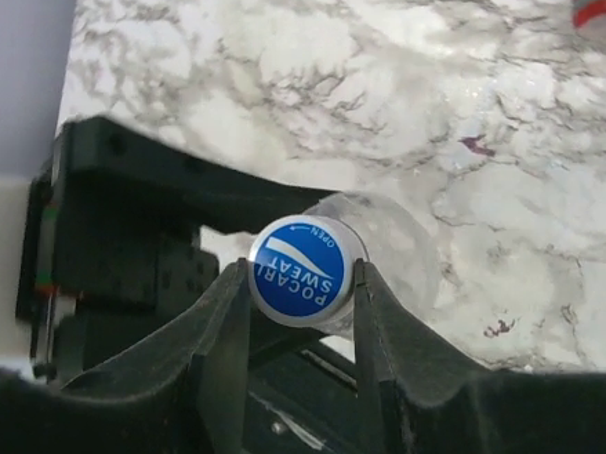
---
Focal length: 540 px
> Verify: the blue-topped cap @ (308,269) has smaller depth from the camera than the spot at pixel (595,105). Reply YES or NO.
YES.
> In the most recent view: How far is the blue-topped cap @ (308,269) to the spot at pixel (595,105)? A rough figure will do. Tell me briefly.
About 11 in, straight-line.
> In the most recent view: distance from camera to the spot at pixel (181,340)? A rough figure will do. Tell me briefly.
Somewhere near 4 in.
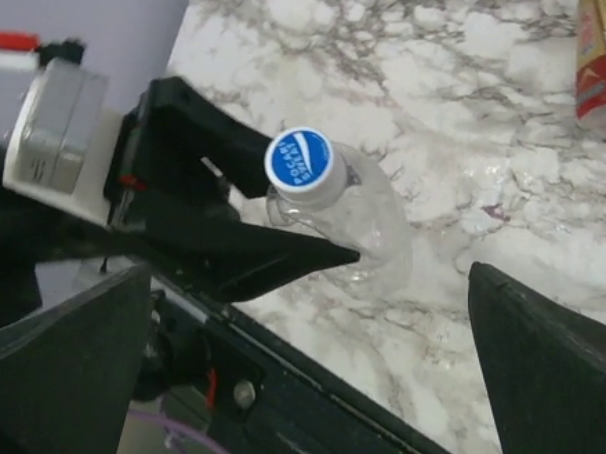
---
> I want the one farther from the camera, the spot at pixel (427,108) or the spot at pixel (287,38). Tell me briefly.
The spot at pixel (287,38).
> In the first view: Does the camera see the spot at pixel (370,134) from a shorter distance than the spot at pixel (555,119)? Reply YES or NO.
NO.
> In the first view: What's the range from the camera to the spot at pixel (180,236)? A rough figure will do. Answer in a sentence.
I'd estimate 9 in.
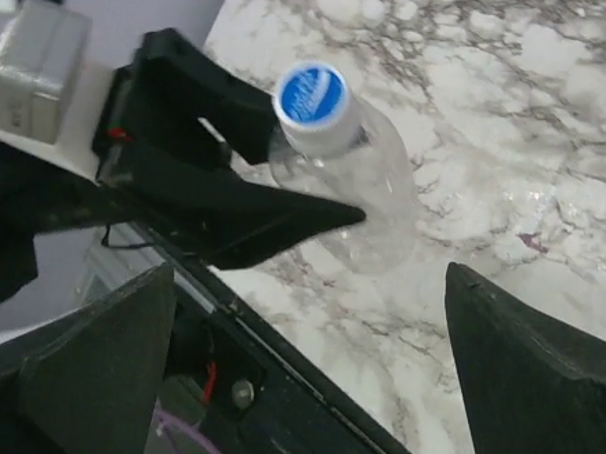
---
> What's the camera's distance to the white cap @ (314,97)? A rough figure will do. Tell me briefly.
Somewhere near 8 in.
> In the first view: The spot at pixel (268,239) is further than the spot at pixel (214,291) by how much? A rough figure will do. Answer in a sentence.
The spot at pixel (268,239) sits 1 in further back.
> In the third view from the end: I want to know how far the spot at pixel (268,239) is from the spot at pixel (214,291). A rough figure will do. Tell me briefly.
Close to 1 in.
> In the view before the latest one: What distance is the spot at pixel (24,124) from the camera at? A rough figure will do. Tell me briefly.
Around 8 in.
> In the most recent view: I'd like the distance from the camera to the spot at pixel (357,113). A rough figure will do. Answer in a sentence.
I'd say 8 in.
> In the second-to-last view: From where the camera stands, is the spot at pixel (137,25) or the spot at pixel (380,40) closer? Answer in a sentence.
It looks like the spot at pixel (380,40) is nearer.
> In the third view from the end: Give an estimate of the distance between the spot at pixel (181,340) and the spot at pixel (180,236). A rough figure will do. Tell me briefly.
approx 6 in
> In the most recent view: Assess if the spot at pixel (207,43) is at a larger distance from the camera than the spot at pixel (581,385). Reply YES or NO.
YES.
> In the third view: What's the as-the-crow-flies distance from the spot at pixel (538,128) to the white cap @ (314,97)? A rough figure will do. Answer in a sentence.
I get 12 in.
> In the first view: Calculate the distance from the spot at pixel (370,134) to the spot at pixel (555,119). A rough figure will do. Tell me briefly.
About 6 in, straight-line.
